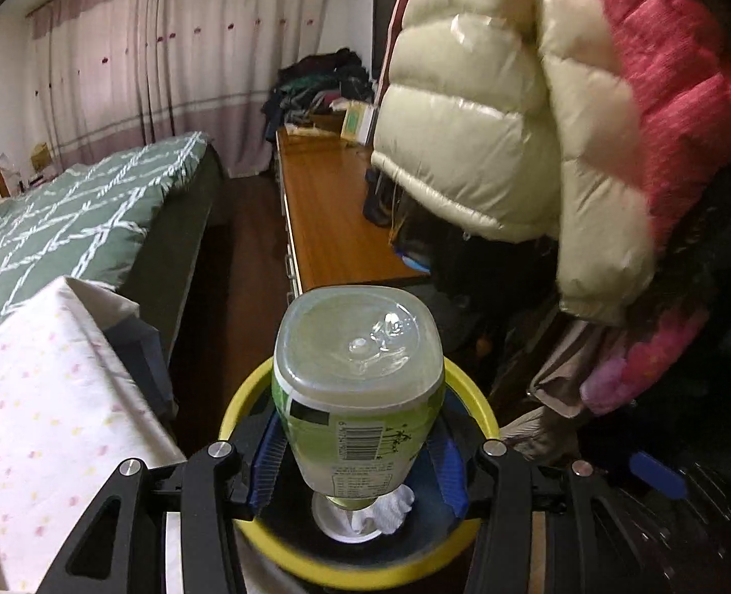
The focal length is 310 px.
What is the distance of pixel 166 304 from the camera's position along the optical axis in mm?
846

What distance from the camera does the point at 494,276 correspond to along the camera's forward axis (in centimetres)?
38.2

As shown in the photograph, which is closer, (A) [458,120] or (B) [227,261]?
(A) [458,120]

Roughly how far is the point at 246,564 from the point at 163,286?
0.93 meters

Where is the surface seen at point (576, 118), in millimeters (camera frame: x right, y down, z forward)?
(155, -133, 161)

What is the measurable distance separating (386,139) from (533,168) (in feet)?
0.72

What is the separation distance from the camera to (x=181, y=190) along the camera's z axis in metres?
1.05

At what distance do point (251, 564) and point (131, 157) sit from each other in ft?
6.51

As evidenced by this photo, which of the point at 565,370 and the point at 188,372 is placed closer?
the point at 565,370

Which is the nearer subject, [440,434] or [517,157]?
[440,434]

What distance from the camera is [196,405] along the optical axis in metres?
0.98

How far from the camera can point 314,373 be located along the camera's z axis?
0.08 metres

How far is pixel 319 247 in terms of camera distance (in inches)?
26.14

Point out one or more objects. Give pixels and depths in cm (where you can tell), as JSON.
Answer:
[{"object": "white dotted cloth", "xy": [35, 416]}, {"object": "yellow-rimmed dark trash bin", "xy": [355, 570], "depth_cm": 14.9}, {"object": "wooden sideboard", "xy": [334, 218], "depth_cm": 76.8}, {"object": "green-labelled plastic bottle", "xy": [358, 385], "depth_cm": 7.6}, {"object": "green bed", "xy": [65, 233]}]

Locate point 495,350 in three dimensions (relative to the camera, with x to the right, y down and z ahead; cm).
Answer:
(23.3, 9.4, 51.9)

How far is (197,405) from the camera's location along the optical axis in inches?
38.84

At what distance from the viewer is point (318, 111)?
157.2 centimetres

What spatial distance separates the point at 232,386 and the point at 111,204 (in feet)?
2.71
